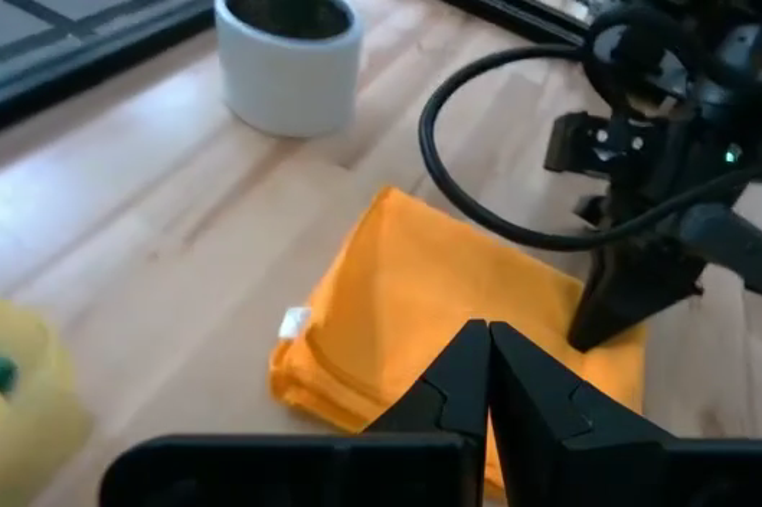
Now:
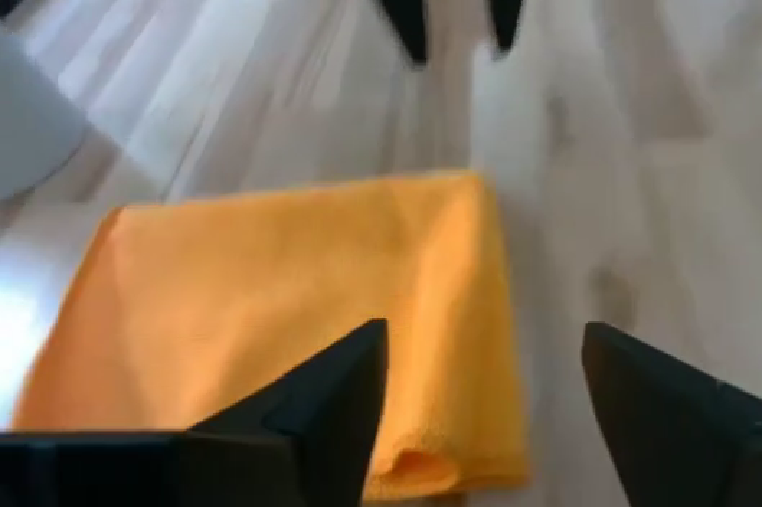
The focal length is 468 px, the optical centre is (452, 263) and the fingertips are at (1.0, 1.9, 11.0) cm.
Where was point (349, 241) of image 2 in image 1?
[541, 314]
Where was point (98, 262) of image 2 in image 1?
[370, 220]
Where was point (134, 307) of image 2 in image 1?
[385, 268]
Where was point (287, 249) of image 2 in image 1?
[498, 293]
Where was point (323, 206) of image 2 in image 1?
[530, 275]
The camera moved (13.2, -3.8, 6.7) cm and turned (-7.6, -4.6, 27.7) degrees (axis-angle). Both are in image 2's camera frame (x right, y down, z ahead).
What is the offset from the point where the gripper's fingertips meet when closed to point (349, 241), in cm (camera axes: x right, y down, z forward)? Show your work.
In image 1: (541, 314)
Lens distortion: small
Corrected for the turn = (541, 314) rotated by (7.6, 4.6, -27.7) degrees = (578, 197)
Parallax in x = 578 - 349 = 229 px
Pixels from centre = 578 - 452 = 126 px
Depth = (focal length · move right - pixels from centre · move ahead) / parallax = (468 · 13.2 - 126 · 6.7) / 229 = (6177.6 - 844.2) / 229 = 5333.4 / 229 = 23.3 cm
Right of the camera = (x - centre x) · depth / focal length = (349 - 452) · 23.3 / 468 = -5.1 cm
Down from the camera = (y - centre y) · depth / focal length = (241 - 263) · 23.3 / 468 = -1.1 cm
Offset = (right, down, depth) - fingertips = (-5.1, -1.1, 23.3) - (1.0, 1.9, 11.0) = (-6.1, -3.0, 12.3) cm
Would the fingertips close on that exact spot? no
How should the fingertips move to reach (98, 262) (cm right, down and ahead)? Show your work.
In image 1: (370, 220)
Lens distortion: small
Corrected for the turn = (370, 220) rotated by (7.6, 4.6, -27.7) degrees = (381, 194)
Parallax in x = 381 - 98 = 283 px
Pixels from centre = 381 - 452 = -71 px
Depth = (focal length · move right - pixels from centre · move ahead) / parallax = (468 · 13.2 - (-71) · 6.7) / 283 = (6177.6 - (-475.7)) / 283 = 6653.3 / 283 = 23.5 cm
Right of the camera ≈ -18.0 cm
Down from the camera ≈ 0.0 cm
Offset = (right, down, depth) - fingertips = (-18.0, 0.0, 23.5) - (1.0, 1.9, 11.0) = (-19.0, -1.9, 12.5) cm
Would the fingertips close on that exact spot? no
